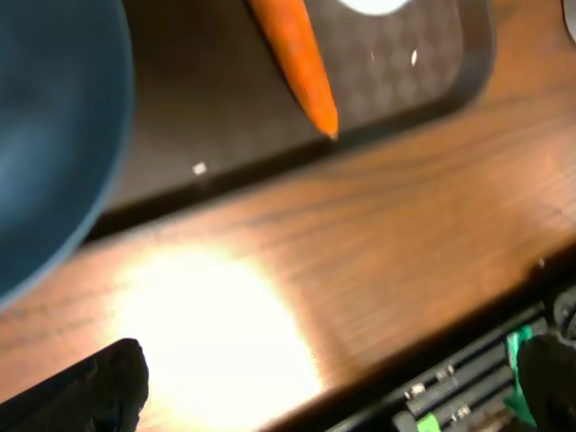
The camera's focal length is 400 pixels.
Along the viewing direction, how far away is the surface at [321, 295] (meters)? Approximately 0.243 m
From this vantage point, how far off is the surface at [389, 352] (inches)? Approximately 10.4 in
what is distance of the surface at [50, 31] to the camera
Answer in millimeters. Approximately 174 mm
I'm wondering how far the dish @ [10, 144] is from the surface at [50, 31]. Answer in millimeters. Approximately 51 mm
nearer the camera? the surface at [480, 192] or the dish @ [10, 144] The dish @ [10, 144]
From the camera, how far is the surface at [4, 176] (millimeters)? Approximately 183 mm
